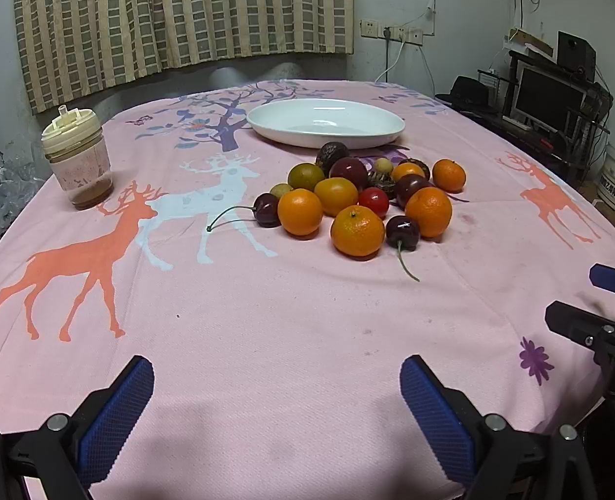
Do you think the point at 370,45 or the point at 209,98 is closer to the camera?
The point at 209,98
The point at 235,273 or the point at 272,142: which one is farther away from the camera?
The point at 272,142
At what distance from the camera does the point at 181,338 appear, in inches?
6.8 inches
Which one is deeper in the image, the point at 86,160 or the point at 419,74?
The point at 419,74
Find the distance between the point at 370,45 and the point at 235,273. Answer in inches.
55.5 inches
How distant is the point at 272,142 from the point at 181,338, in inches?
13.2 inches
